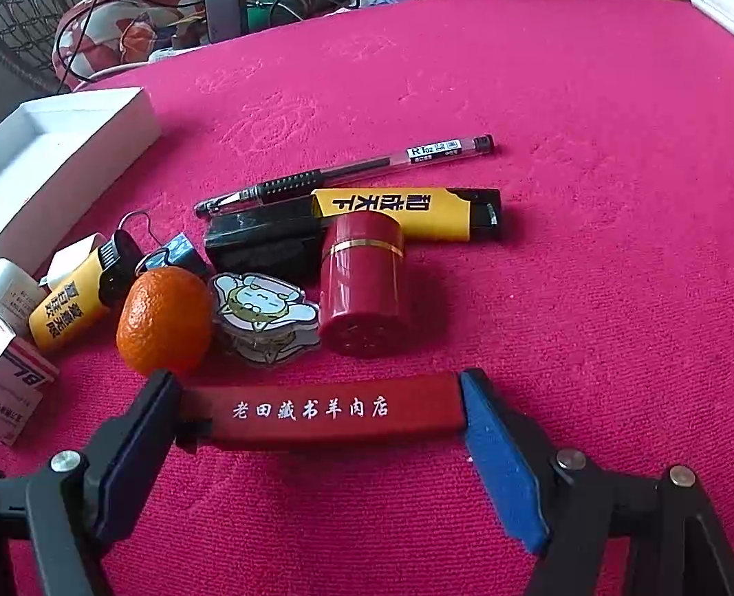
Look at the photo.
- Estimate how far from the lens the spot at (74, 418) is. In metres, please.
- about 0.140 m
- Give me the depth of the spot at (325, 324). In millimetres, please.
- about 125 mm
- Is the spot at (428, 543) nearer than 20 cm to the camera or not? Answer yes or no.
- yes
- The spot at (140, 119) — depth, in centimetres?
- about 23.9 cm
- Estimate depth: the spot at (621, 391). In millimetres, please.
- about 114 mm
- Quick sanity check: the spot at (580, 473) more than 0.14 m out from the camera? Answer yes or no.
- no
